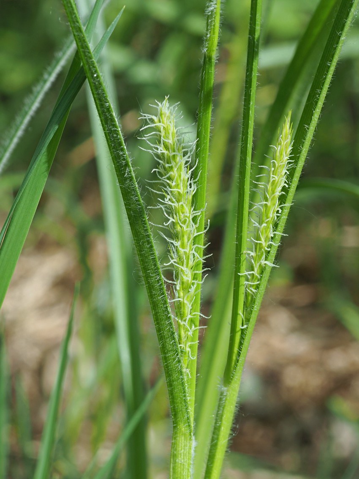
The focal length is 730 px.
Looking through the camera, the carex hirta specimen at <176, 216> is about 78 mm away.
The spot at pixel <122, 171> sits 75 mm from the camera.
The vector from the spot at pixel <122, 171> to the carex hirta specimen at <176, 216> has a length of 8 mm.
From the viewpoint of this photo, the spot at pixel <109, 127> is 73 mm away.
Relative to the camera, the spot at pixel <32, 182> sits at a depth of 83 mm.
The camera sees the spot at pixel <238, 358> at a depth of 84 mm.
